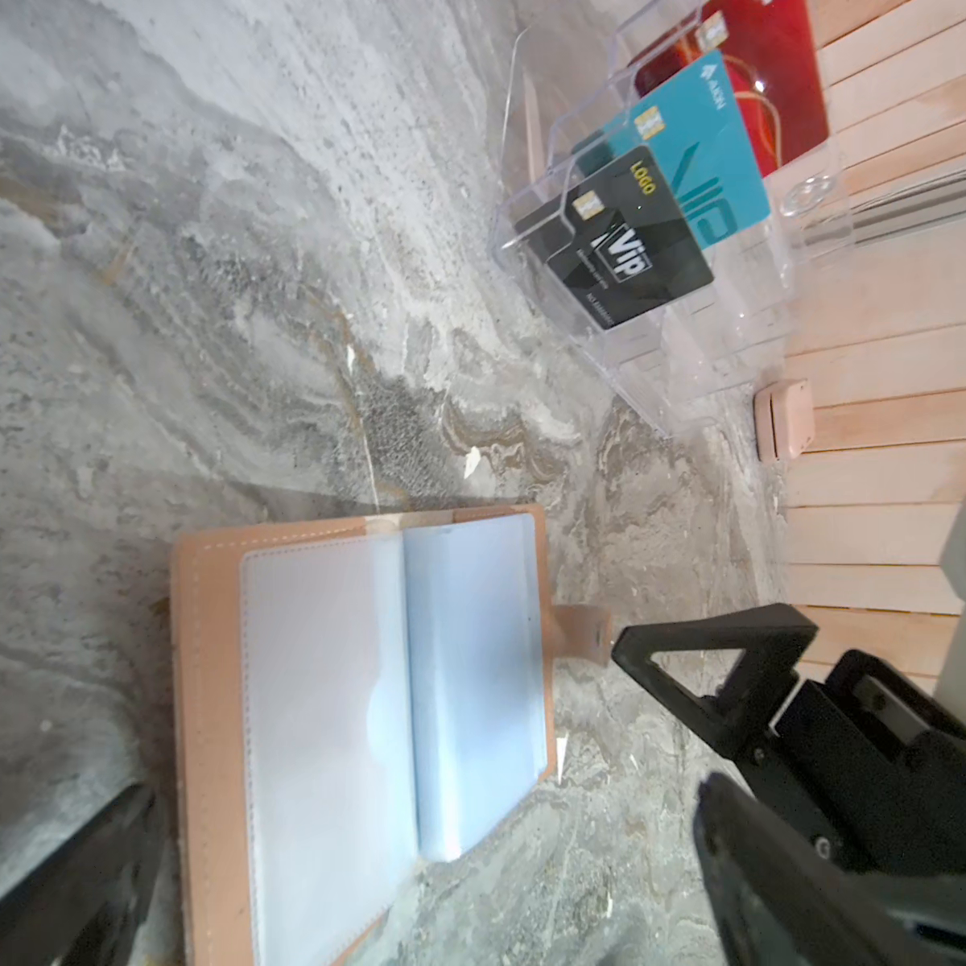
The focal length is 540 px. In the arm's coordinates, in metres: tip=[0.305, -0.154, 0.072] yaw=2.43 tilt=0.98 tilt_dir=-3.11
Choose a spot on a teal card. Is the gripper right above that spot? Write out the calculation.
Teal card: pixel (684, 118)
Where the gripper would land: (296, 751)
Gap right in the picture ≈ 0.122 m
Gap up in the picture ≈ 0.191 m
Picture right, in the arm's axes = (cos(yaw), sin(yaw)) = (cos(2.43), sin(2.43)) = (-0.757, 0.653)
Picture up, in the arm's axes = (-sin(yaw), cos(yaw)) = (-0.653, -0.757)
Move = gap right × picture right + gap up × picture up = 0.122 × (-0.757, 0.653) + 0.191 × (-0.653, -0.757) = (-0.217, -0.065) m
Target = tip + move = (0.305, -0.154) + (-0.217, -0.065) = (0.088, -0.219) m
Length of the move = √((-0.217)² + (-0.065)²) = 0.227 m
Lined up (within 0.02 m)? 0.227 ≥ 0.02, so no
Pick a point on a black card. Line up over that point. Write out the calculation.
Black card: pixel (625, 259)
Where the gripper would land: (296, 751)
Gap right in the picture ≈ 0.145 m
Gap up in the picture ≈ 0.162 m
Picture right, in the arm's axes = (cos(yaw), sin(yaw)) = (cos(2.43), sin(2.43)) = (-0.757, 0.653)
Picture up, in the arm's axes = (-sin(yaw), cos(yaw)) = (-0.653, -0.757)
Move = gap right × picture right + gap up × picture up = 0.145 × (-0.757, 0.653) + 0.162 × (-0.653, -0.757) = (-0.216, -0.028) m
Target = tip + move = (0.305, -0.154) + (-0.216, -0.028) = (0.089, -0.182) m
Length of the move = √((-0.216)² + (-0.028)²) = 0.218 m
Lined up before moving (within 0.02 m)? 0.218 ≥ 0.02, so no
